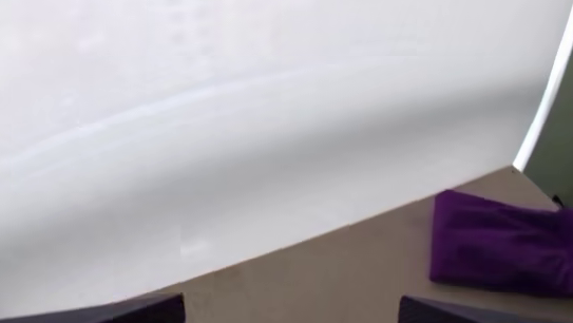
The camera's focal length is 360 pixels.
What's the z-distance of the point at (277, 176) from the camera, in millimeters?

Approx. 551 millimeters.

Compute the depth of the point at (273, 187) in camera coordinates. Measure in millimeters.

Approx. 560 millimeters.

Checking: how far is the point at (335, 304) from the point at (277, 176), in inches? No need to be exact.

Approx. 8 inches.

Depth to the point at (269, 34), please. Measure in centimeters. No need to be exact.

Approx. 42 centimeters.

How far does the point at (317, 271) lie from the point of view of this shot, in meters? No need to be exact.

Approx. 0.48 meters.

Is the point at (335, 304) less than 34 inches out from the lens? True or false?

True.

